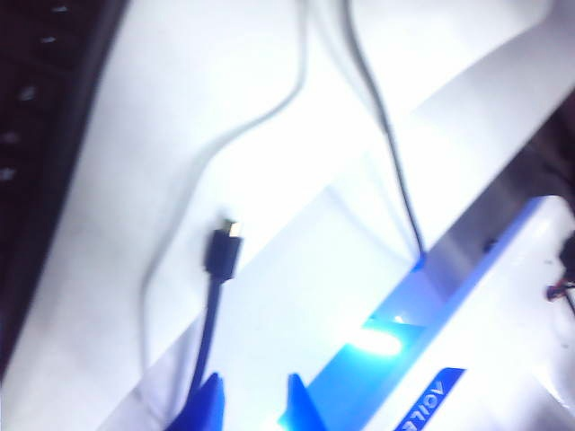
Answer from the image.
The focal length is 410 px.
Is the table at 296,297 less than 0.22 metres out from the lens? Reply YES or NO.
NO.
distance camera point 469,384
0.437 metres.
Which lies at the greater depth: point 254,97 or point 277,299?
Point 277,299.
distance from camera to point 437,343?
0.432 metres.
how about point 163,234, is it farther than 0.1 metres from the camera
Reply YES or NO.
YES.
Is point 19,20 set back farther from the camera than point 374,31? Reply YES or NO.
NO.
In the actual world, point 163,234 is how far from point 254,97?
0.117 metres.
